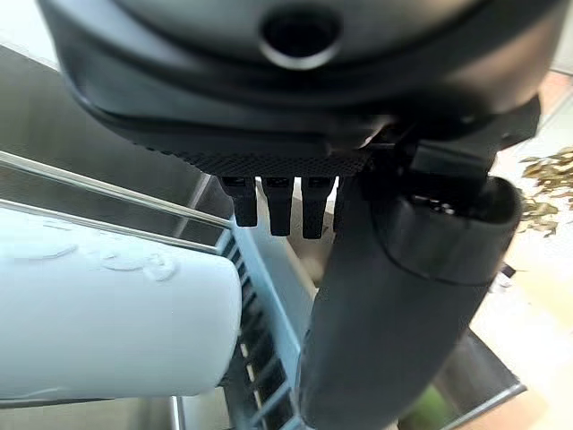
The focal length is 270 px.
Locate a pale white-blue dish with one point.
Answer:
(107, 314)

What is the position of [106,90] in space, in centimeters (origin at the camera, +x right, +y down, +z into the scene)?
(-3.4, -2.4, 4.8)

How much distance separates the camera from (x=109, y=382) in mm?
97

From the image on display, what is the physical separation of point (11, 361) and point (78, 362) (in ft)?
0.06

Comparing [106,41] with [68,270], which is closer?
[106,41]

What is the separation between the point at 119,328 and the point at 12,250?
0.04 meters

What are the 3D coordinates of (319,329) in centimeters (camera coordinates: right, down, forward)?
(0.5, 2.9, 7.7)

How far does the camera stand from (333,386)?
8.0 cm

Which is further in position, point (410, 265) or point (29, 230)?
point (29, 230)

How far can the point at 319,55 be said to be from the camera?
0.04 m

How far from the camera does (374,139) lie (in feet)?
0.19

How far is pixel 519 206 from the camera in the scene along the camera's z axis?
0.05 metres

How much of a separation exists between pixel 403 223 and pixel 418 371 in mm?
43

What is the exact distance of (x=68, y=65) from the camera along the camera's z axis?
4.5cm

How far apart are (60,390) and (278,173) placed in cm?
10.3

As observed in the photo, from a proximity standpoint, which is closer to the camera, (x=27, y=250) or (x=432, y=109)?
(x=432, y=109)

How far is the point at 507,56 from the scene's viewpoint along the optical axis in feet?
0.13

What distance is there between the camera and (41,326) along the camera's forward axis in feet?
0.28
